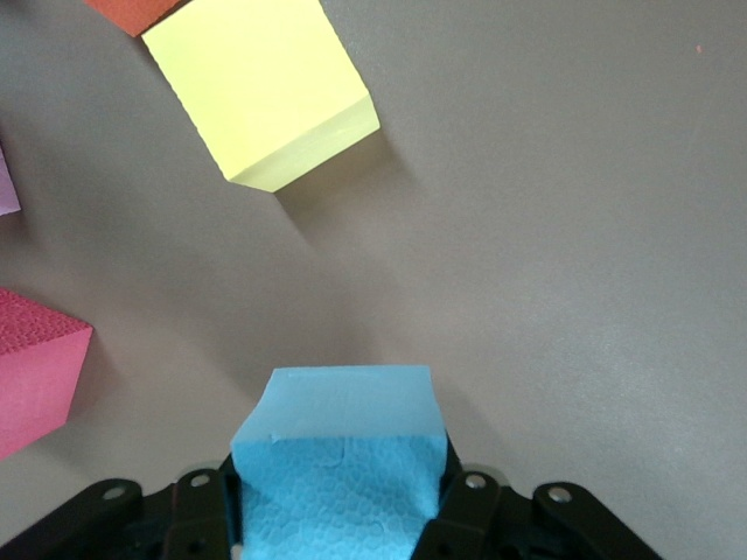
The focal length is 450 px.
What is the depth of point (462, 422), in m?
0.23
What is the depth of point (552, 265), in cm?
22.0
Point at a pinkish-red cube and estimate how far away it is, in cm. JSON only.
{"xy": [35, 368], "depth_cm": 21.1}
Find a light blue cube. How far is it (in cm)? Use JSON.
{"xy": [340, 456], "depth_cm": 11.6}
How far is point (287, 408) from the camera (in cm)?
13.2
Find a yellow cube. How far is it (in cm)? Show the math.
Position in the image: (263, 88)
Edge pixels: (193, 120), (336, 35)
Size in pixels = √((336 − 193)² + (120 − 35)²) = 166 px
Real size ≈ 6.0 cm
Depth = focal length × real size / size in pixels = 450 × 6.0 / 166 = 16.3 cm
